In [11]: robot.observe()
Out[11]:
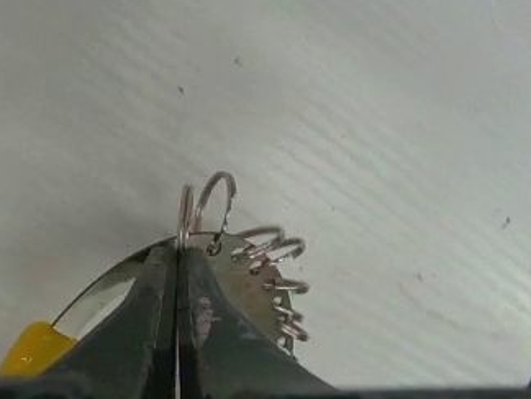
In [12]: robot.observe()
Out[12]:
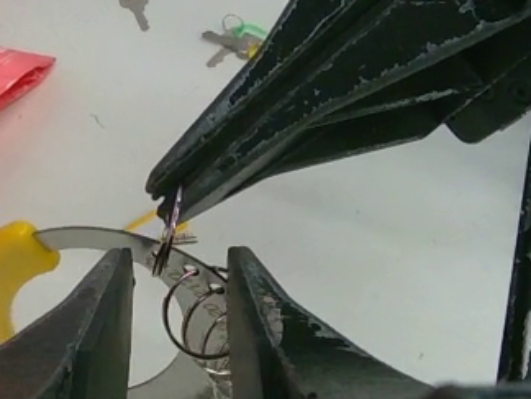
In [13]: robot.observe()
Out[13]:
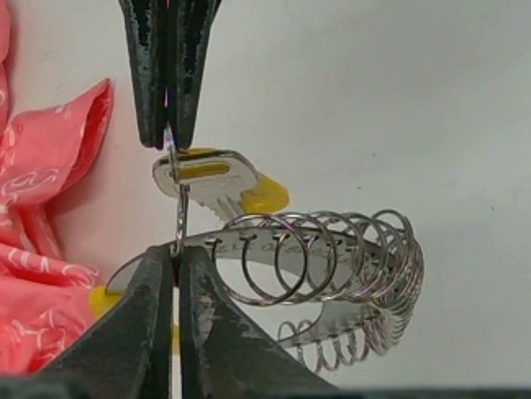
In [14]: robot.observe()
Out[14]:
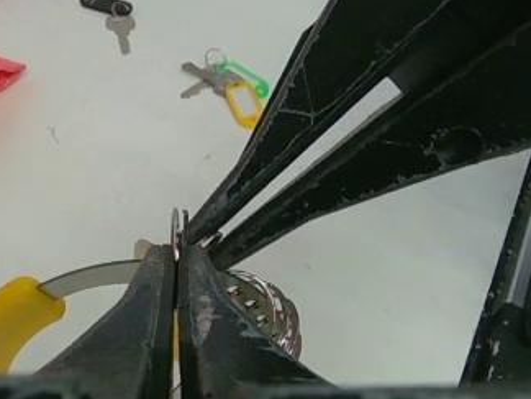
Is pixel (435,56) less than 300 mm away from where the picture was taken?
Yes.
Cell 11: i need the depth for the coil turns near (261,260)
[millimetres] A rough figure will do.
212
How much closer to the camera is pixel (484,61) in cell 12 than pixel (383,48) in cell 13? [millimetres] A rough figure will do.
239
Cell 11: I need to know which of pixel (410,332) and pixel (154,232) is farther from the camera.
pixel (410,332)
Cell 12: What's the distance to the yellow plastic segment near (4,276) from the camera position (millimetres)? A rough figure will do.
168
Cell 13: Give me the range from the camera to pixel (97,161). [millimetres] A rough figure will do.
489
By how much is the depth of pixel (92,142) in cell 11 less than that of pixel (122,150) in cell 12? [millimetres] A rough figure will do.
264
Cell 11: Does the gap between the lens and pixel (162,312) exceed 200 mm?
No.
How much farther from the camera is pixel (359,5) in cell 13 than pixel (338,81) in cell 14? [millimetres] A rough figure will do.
277
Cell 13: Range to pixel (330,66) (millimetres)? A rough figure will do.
404
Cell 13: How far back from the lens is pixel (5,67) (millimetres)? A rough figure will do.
602
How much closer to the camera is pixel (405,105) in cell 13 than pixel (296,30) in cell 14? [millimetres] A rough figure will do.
210
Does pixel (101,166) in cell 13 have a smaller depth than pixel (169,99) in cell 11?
No.
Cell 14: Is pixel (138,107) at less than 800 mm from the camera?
Yes.
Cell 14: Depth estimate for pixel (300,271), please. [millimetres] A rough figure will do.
409
